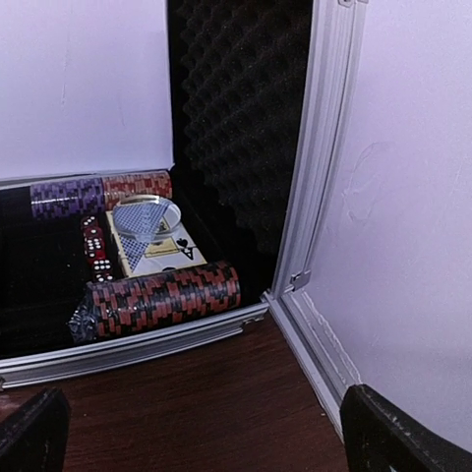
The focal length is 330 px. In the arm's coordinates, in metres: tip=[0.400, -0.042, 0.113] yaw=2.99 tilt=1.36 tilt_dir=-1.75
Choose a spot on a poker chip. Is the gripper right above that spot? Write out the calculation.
Poker chip: pixel (124, 307)
Spot straight below the gripper: below the picture
Offset right in the picture ≈ -0.042 m
Offset up in the picture ≈ 0.093 m
Picture right, in the arm's axes = (cos(yaw), sin(yaw)) = (cos(2.99), sin(2.99)) = (-0.989, 0.151)
Picture up, in the arm's axes = (-sin(yaw), cos(yaw)) = (-0.151, -0.989)
Move = offset right × picture right + offset up × picture up = -0.042 × (-0.989, 0.151) + 0.093 × (-0.151, -0.989) = (0.027, -0.098) m
Goal = tip + move = (0.400, -0.042) + (0.027, -0.098) = (0.427, -0.140) m
Distance to move = √(0.027² + (-0.098)²) = 0.102 m
Lined up (within 0.02 m)? 0.102 ≥ 0.02, so no
